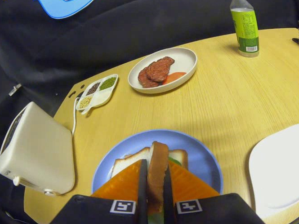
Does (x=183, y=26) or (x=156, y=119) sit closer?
(x=156, y=119)

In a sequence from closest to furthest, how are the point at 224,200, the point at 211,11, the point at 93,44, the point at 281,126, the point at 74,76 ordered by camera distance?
the point at 224,200 → the point at 281,126 → the point at 211,11 → the point at 93,44 → the point at 74,76

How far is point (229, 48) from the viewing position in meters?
0.357

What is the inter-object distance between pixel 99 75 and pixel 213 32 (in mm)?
526

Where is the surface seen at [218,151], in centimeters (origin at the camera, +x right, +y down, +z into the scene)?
(10.3, 6.9, 19.7)

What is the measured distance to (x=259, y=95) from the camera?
219 mm

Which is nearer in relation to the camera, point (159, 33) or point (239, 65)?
point (239, 65)

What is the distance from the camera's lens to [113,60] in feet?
2.024

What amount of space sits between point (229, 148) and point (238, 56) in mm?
293

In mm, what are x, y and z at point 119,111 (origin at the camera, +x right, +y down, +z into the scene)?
(-75, -1, 367)

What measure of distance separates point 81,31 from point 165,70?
0.444 m

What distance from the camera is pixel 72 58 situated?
61.3cm

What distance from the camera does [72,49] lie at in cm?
56.6

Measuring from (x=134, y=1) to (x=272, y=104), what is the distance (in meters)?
0.550

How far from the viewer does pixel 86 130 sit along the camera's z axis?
37.5 centimetres

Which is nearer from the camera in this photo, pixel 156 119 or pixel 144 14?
pixel 156 119

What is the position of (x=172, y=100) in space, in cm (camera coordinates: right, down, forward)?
(5.0, -2.9, 31.4)

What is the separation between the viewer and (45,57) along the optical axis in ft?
1.978

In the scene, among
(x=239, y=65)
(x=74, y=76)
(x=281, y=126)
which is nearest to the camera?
(x=281, y=126)

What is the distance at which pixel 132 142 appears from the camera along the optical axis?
0.828 ft

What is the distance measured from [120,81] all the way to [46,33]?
0.512 m

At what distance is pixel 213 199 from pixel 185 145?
0.498 feet

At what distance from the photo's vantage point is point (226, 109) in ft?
0.783
